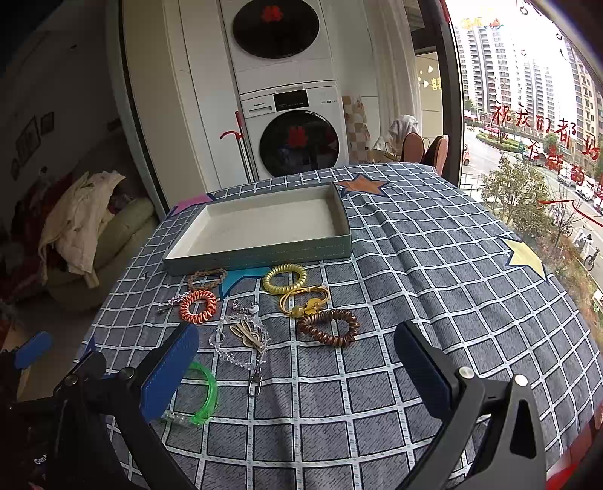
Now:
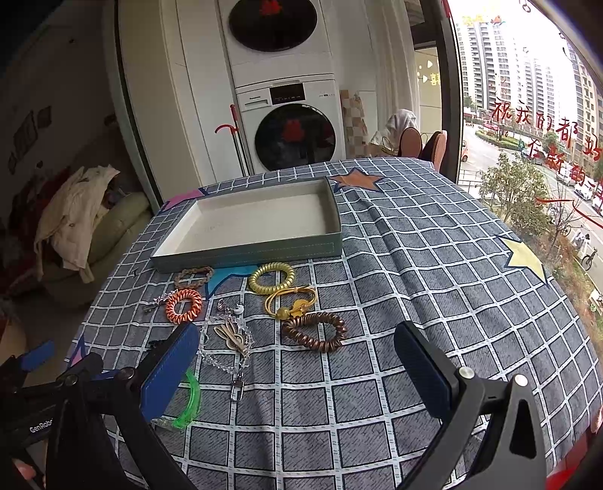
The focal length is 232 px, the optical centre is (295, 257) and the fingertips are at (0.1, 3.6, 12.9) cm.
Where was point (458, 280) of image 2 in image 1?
[461, 278]
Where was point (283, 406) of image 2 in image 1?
[301, 398]
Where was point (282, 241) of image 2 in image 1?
[293, 243]
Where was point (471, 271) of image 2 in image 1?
[474, 270]
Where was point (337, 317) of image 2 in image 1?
[350, 313]
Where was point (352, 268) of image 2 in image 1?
[362, 268]
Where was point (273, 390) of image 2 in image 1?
[290, 383]
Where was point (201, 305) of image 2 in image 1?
[216, 306]
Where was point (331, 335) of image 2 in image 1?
[345, 330]
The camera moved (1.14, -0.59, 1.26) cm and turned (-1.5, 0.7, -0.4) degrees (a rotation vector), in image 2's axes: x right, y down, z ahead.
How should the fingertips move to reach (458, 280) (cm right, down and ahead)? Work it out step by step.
Match in image 1: (461, 278)
Lens distortion: too large to triangulate
Depth by eye ≈ 22.6 cm
Right of the camera ≈ 19.4 cm
Down from the camera ≈ 2.8 cm
From the fingertips = (right, down, depth) - fingertips = (19.4, 2.8, 22.6) - (0.1, 3.6, 12.9) = (19.3, -0.8, 9.7) cm
Would closing now pinch that exact spot? no
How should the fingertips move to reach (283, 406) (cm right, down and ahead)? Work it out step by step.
Match in image 1: (301, 398)
Lens distortion: too large to triangulate
Depth by eye ≈ 16.0 cm
Right of the camera ≈ -0.9 cm
Down from the camera ≈ 12.0 cm
From the fingertips = (right, down, depth) - fingertips = (-0.9, 12.0, 16.0) - (0.1, 3.6, 12.9) = (-1.0, 8.4, 3.1) cm
Would closing now pinch that exact spot? no
